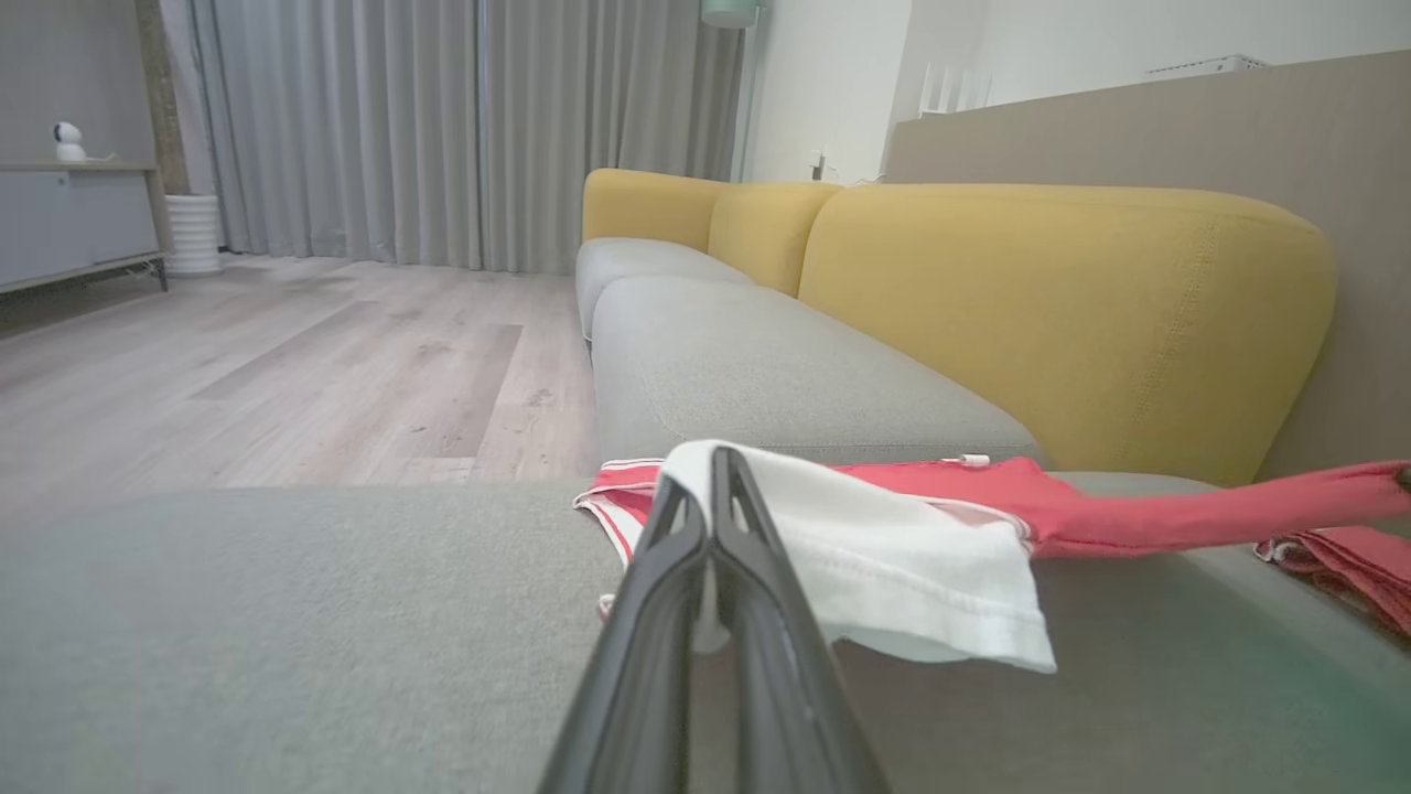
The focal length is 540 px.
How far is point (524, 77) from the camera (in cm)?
303.1
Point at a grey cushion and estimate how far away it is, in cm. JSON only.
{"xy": [728, 365], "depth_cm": 76.5}
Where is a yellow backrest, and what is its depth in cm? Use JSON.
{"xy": [1119, 307], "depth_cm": 67.4}
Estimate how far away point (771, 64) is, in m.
2.759
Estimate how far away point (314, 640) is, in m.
0.237
